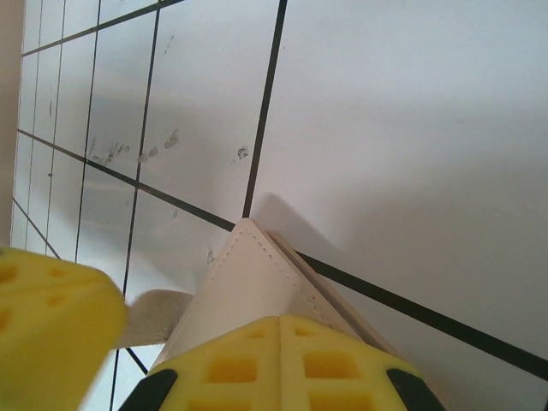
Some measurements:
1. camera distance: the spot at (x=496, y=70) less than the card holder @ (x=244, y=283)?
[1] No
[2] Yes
2
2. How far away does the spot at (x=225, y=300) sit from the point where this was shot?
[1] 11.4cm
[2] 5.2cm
1
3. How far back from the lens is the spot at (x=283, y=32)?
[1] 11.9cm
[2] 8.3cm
1
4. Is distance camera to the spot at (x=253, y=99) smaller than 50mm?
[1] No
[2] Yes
1
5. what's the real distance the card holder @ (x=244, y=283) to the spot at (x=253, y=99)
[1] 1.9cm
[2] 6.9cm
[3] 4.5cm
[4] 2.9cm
2
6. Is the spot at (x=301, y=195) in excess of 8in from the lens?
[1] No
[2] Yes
1
